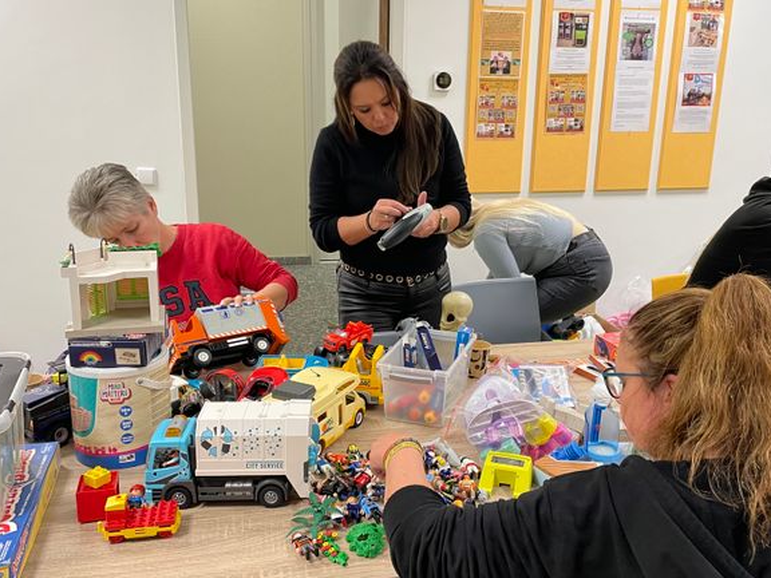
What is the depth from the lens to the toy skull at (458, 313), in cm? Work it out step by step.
Opposite edges: (455, 290), (455, 331)
Physical size across the view ≈ 11.2 cm
Apparent size = 331 − 290 = 41 px
Focal length ≈ 690 px
Distance from the camera = focal length × physical size ÷ apparent size = 690 × 11.2 ÷ 41 = 188.5 cm
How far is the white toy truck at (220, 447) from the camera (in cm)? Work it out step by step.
Opposite edges: (147, 451), (320, 449)
Physical size across the view ≈ 30.2 cm
Apparent size = √((320 − 147)² + (451 − 449)²) = 173 px
Distance from the camera = focal length × physical size ÷ apparent size = 690 × 30.2 ÷ 173 = 120.5 cm
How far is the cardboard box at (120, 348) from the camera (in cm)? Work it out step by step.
Opposite edges: (66, 354), (162, 349)
Physical size across the view ≈ 17.3 cm
Apparent size = √((162 − 66)² + (354 − 349)²) = 96 px
Distance from the camera = focal length × physical size ÷ apparent size = 690 × 17.3 ÷ 96 = 124.3 cm
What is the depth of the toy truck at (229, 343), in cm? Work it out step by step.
Opposite edges: (169, 351), (284, 327)
Physical size across the view ≈ 28.5 cm
Apparent size = √((284 − 169)² + (351 − 327)²) = 117 px
Distance from the camera = focal length × physical size ÷ apparent size = 690 × 28.5 ÷ 117 = 168.1 cm
